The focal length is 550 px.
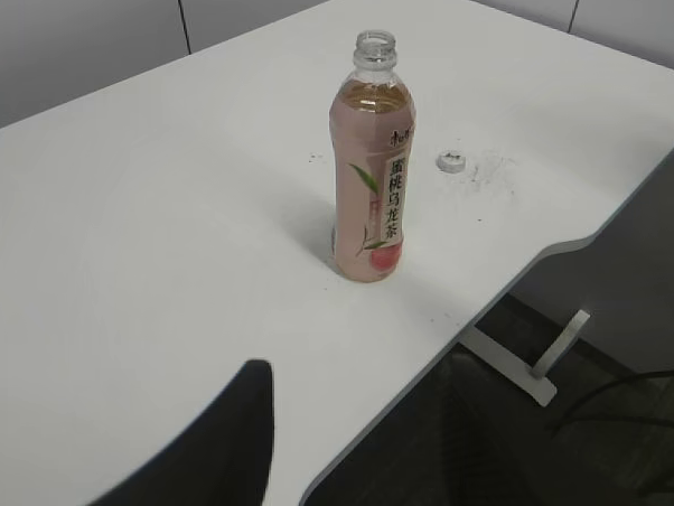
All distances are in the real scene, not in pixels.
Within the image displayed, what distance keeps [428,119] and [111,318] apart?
429mm

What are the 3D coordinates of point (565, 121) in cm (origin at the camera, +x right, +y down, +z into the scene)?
(28.0, -16.1, 66.9)

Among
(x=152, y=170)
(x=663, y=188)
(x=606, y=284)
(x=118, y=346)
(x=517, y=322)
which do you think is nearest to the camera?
(x=118, y=346)

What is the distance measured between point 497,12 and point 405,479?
83.8 cm

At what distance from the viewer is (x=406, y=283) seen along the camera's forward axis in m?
0.48

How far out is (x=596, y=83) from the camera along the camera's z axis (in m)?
0.73

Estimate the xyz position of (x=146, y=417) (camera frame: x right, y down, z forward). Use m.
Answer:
(-0.134, 0.115, 0.395)

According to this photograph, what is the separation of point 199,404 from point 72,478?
0.09 meters

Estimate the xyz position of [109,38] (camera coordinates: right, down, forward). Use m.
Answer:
(-0.322, -0.303, 0.781)

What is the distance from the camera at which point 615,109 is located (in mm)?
688

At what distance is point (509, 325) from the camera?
1280 mm

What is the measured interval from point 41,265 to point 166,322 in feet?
0.45

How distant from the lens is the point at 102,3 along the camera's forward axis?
2.462 ft

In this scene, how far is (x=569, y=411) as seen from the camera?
1.14m

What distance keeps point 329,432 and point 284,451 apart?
33mm

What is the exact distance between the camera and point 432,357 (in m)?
0.43

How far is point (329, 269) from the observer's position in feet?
1.61

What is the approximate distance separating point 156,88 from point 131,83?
0.119ft

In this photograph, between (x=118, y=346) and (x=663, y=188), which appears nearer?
(x=118, y=346)

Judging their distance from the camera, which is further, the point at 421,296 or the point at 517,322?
the point at 517,322

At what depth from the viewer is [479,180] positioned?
23.19 inches

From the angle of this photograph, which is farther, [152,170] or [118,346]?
[152,170]

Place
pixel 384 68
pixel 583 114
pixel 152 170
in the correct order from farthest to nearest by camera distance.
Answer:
pixel 583 114 > pixel 152 170 > pixel 384 68
